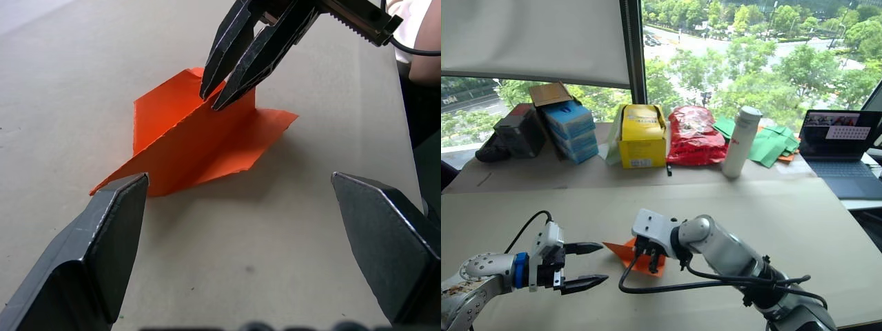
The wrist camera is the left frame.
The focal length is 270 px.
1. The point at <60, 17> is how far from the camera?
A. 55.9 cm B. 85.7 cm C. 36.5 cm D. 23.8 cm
D
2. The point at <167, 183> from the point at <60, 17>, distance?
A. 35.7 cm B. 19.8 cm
B
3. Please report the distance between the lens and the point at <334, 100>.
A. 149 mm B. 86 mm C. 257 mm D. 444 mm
C
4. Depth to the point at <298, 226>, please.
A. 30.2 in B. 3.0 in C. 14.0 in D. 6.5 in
D
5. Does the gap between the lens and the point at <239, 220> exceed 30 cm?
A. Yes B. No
B
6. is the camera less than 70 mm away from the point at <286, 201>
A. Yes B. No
B
